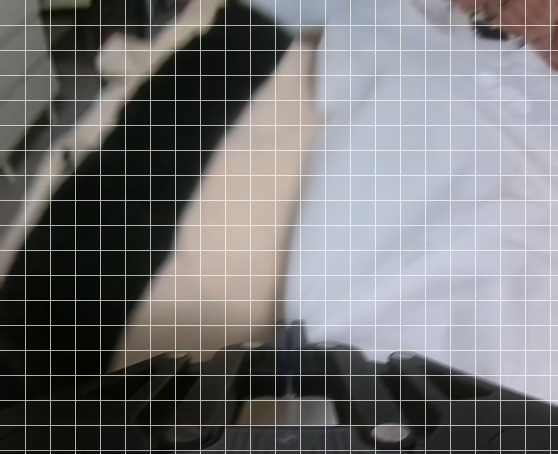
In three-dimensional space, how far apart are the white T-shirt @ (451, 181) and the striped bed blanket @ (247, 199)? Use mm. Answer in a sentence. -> It's about 162 millimetres.
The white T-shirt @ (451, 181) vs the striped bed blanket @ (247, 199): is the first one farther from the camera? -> yep
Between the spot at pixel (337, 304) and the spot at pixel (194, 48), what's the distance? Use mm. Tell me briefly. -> Close to 245 millimetres.
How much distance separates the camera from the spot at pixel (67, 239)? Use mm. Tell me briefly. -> About 174 millimetres from the camera.
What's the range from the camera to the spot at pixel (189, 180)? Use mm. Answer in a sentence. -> It's 215 millimetres away.
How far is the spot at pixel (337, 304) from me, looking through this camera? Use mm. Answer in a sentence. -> That's 174 millimetres.
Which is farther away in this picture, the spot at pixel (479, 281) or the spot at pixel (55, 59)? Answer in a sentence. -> The spot at pixel (55, 59) sits farther back.
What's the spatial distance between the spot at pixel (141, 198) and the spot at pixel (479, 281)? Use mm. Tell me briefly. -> Just about 222 millimetres.
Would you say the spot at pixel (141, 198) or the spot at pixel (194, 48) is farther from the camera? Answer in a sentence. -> The spot at pixel (194, 48) is the farther one.
